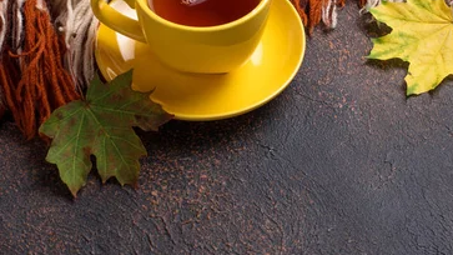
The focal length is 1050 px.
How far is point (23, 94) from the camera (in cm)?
74.5
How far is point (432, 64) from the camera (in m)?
0.779
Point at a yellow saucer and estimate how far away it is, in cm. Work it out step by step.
Pixel: (211, 88)
Opposite edges: (104, 75), (301, 63)
Apparent size = √((301 - 104)² + (75 - 63)²) = 197 px
Real size ≈ 14.0 cm
Distance = focal length · real size / apparent size = 1050 · 14.0 / 197 = 74.6 cm
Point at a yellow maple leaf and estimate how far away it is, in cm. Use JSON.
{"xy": [426, 41], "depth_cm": 78.8}
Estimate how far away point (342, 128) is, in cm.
75.8
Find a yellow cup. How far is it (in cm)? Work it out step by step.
Pixel: (177, 35)
Opposite edges: (91, 3), (267, 11)
Apparent size = √((267 - 91)² + (11 - 3)²) = 176 px
Real size ≈ 11.9 cm
Distance = focal length · real size / apparent size = 1050 · 11.9 / 176 = 71.0 cm
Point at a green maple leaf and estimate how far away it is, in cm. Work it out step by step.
Pixel: (102, 133)
Opposite edges: (58, 166), (149, 95)
Apparent size = √((149 - 58)² + (166 - 95)²) = 115 px
Real size ≈ 7.9 cm
Distance = focal length · real size / apparent size = 1050 · 7.9 / 115 = 72.1 cm
